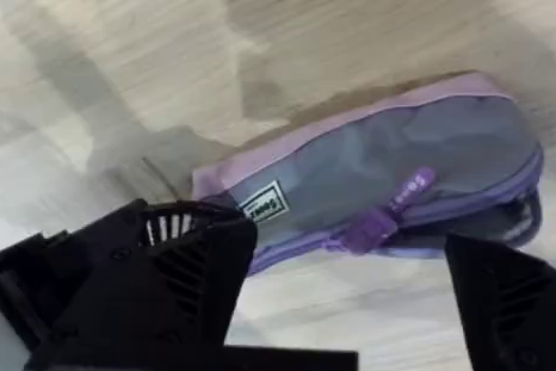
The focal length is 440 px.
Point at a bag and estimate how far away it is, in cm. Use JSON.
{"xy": [434, 143], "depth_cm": 22.3}
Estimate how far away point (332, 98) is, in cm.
27.8
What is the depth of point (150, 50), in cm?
26.5
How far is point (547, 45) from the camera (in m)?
0.25
